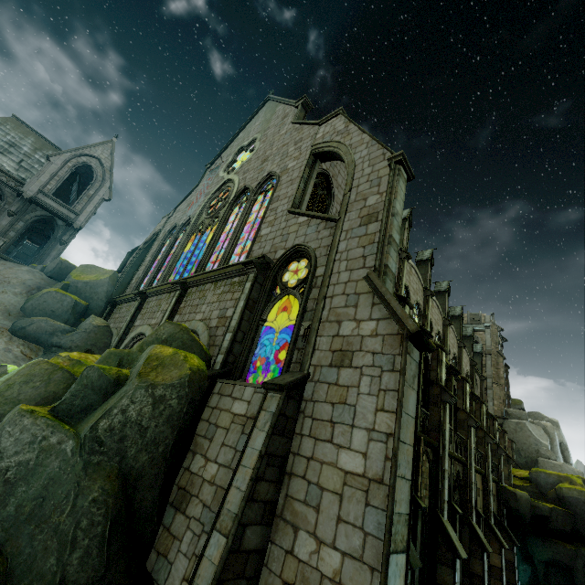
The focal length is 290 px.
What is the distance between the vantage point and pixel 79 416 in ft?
23.1

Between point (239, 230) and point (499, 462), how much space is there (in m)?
31.1

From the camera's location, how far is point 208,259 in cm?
1644

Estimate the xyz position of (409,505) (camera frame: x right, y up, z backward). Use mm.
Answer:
(2226, -4059, -5586)

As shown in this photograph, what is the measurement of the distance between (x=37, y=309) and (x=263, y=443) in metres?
18.3

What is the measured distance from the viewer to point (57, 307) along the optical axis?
59.0 feet

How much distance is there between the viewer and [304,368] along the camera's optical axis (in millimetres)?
7871

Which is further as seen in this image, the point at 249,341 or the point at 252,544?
the point at 249,341

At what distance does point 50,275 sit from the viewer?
21000mm

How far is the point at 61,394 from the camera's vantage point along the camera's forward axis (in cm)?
844

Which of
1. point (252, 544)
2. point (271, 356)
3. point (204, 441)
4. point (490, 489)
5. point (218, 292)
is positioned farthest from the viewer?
point (490, 489)

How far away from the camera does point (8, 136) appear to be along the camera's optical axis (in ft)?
81.6

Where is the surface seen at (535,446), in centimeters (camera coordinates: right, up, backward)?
(2997, -1902, -3612)

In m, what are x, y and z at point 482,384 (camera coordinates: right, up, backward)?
(26.71, -12.94, -41.19)

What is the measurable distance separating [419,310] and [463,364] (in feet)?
51.0

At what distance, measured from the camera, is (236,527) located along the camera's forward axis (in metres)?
5.55

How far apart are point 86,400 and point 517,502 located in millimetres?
33976

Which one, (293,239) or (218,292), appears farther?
(218,292)

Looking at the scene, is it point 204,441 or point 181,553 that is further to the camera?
point 204,441

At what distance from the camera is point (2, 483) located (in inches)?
223

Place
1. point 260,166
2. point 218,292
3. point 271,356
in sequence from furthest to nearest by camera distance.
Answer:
point 260,166 > point 218,292 > point 271,356

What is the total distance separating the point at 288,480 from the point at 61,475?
4611 mm

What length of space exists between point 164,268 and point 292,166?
39.7 feet
